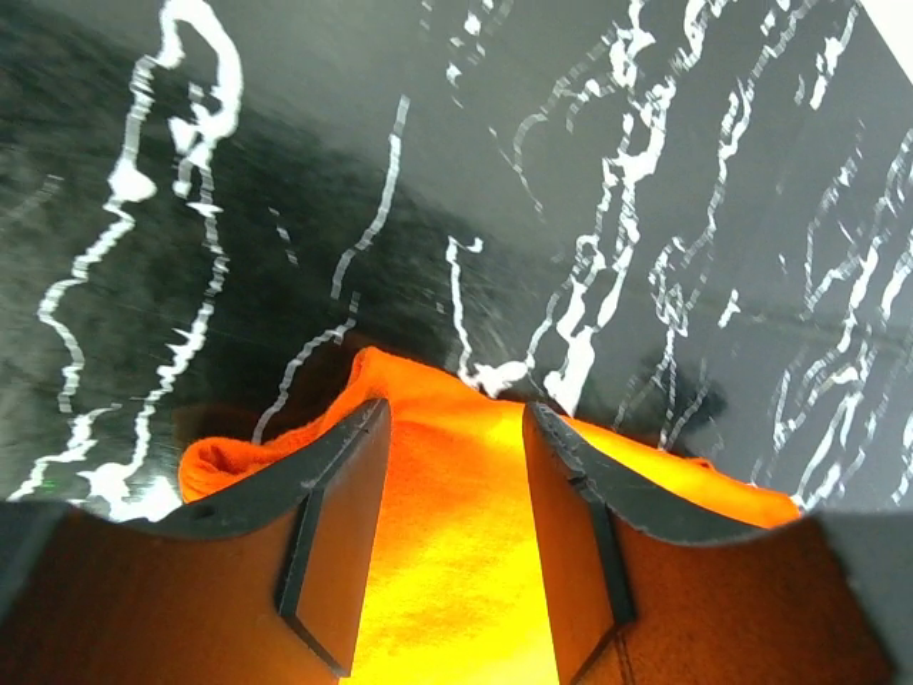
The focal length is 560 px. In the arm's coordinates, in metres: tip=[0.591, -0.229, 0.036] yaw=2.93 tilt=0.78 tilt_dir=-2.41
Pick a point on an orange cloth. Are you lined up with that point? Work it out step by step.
Orange cloth: pixel (454, 614)
Where the gripper would land if it went straight down: (429, 405)
Error right in the image ~ 0.009 m
Error up in the image ~ -0.076 m
Image right, in the arm's axes = (cos(yaw), sin(yaw)) = (cos(2.93), sin(2.93)) = (-0.978, 0.210)
Image up, in the arm's axes = (-sin(yaw), cos(yaw)) = (-0.210, -0.978)
Move = error right * image right + error up * image up = 0.009 * (-0.978, 0.210) + (-0.076) * (-0.210, -0.978) = (0.007, 0.076) m
Target = tip + move = (0.591, -0.229) + (0.007, 0.076) = (0.598, -0.153) m
Distance to move = sqrt(0.007**2 + 0.076**2) = 0.076 m
Lined up (within 0.02 m)? 0.076 >= 0.02, so no
